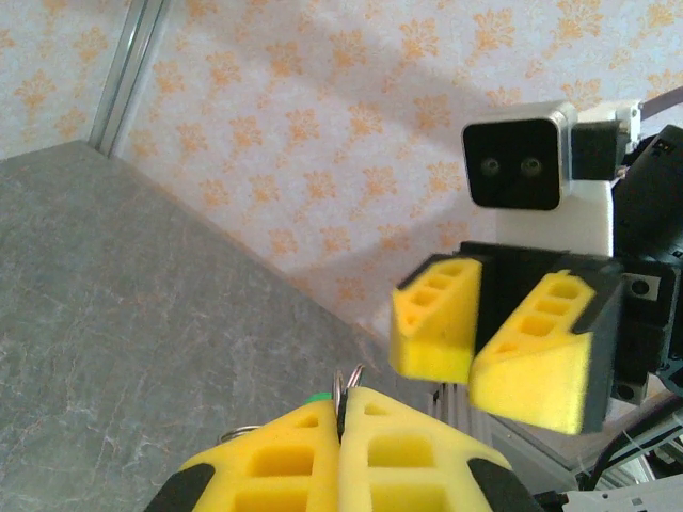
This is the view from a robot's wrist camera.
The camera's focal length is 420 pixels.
From where the picture was taken, the spot at pixel (671, 237) is about 20.7 cm away.
The distance from the camera to the spot at pixel (383, 429) is 7.3 cm.
The distance from the camera to the spot at pixel (657, 98) comes out to 51.9 cm.
The segment joining the spot at pixel (657, 98) and the spot at pixel (96, 363) has a length of 72.2 cm.
From the spot at pixel (59, 156) to the spot at pixel (671, 237) it is 72.5 cm.
